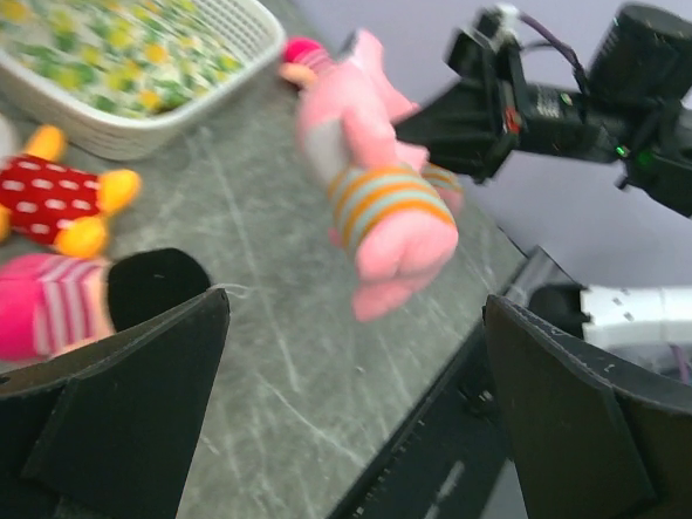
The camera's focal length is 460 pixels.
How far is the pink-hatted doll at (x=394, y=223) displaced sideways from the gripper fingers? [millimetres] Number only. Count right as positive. 16
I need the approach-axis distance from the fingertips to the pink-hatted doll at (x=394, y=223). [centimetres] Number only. 8.9
